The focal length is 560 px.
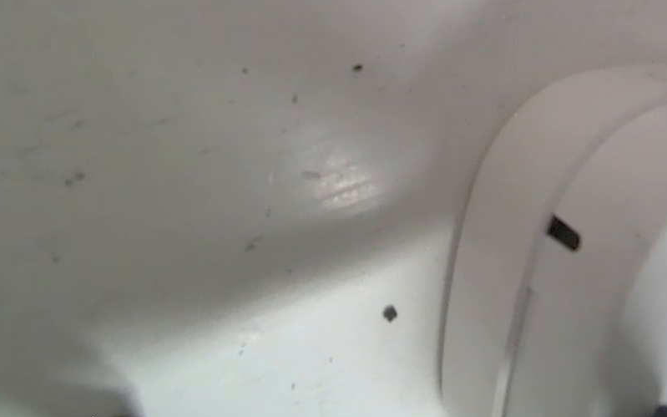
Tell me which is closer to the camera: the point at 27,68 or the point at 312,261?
the point at 27,68

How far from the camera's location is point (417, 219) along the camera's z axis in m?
0.100

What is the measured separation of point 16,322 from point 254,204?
33 mm

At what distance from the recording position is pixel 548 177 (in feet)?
0.292

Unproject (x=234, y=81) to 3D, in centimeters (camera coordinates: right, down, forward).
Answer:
(-1.3, -1.7, 7.7)

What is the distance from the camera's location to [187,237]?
0.085 meters

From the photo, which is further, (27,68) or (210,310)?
(210,310)

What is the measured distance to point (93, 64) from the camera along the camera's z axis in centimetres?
7.0

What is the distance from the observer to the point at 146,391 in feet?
0.311

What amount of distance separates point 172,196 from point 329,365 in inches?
1.75

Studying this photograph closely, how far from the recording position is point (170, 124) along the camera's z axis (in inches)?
3.02

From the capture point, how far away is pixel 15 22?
65mm

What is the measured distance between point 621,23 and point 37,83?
0.310ft

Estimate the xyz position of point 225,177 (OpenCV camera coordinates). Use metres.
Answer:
(-0.015, -0.005, 0.083)

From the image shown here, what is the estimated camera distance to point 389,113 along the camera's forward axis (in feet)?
0.288

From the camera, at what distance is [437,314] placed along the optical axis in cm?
11.4

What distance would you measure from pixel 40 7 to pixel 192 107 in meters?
0.020

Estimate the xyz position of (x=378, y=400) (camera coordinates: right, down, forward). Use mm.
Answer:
(10, 35, 118)

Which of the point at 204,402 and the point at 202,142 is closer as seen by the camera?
the point at 202,142

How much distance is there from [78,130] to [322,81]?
0.106 feet
